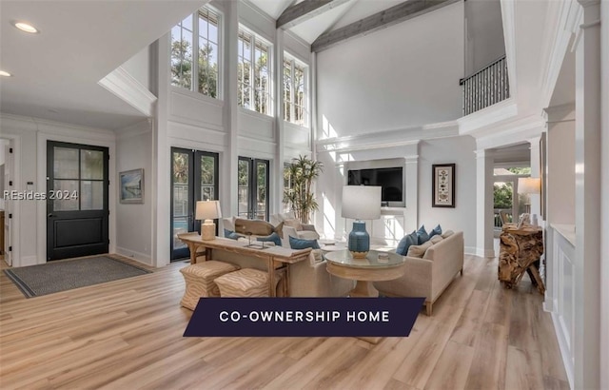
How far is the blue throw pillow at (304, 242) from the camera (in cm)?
305.3
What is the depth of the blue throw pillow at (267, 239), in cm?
338.7
